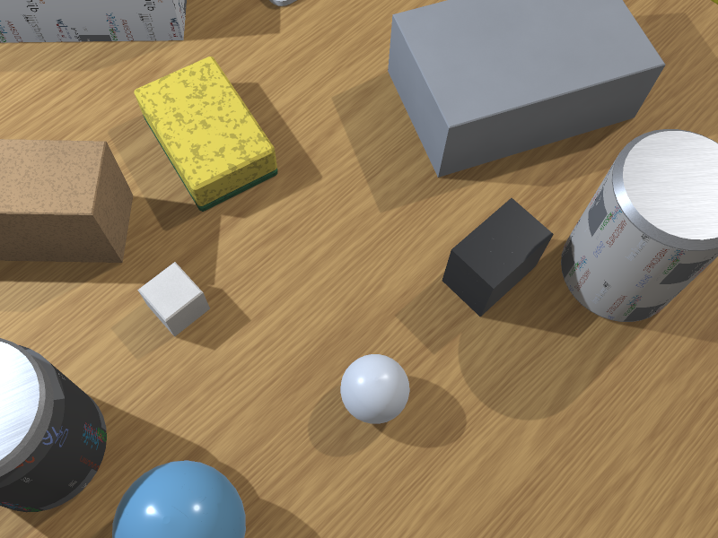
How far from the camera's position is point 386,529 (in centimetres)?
41.8

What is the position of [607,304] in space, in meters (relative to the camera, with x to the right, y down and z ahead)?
(0.151, 0.022, 0.454)

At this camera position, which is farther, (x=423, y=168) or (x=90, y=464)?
(x=423, y=168)

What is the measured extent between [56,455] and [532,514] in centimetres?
25.7

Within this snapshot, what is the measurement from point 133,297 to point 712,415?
1.191 ft

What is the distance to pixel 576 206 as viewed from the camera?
1.666 ft

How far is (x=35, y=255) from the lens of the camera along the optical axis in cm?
47.4

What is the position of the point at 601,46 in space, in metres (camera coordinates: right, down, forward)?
(0.160, -0.147, 0.491)

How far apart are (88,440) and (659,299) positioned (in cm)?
33.0

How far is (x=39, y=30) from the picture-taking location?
21.50 inches

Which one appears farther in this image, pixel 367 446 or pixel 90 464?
pixel 367 446

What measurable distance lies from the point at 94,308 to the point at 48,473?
0.418 ft

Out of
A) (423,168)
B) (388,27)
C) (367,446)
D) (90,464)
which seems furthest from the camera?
(388,27)

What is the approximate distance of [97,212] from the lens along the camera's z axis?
43.2cm

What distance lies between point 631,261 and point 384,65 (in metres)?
0.247

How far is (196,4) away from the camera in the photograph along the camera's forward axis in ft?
1.890

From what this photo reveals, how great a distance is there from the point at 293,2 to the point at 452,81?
0.173 m

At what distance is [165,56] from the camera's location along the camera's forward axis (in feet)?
1.819

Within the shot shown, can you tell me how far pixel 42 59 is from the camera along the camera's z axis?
1.807 ft

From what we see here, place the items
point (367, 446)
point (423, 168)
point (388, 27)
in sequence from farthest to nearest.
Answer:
1. point (388, 27)
2. point (423, 168)
3. point (367, 446)

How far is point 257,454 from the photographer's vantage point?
43.4 centimetres

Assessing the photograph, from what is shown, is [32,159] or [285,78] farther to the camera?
[285,78]

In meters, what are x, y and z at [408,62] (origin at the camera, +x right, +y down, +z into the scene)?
(0.033, -0.138, 0.498)
